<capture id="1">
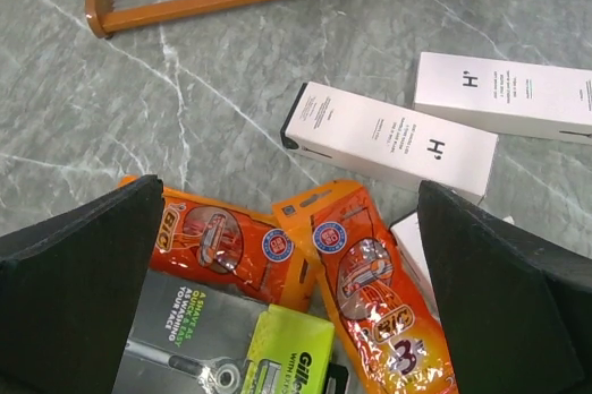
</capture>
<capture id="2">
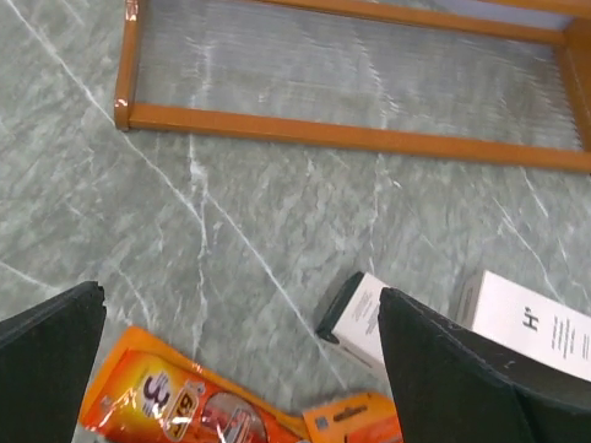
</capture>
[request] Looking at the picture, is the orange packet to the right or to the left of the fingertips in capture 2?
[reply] left
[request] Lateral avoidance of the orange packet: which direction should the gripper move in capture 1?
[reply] left
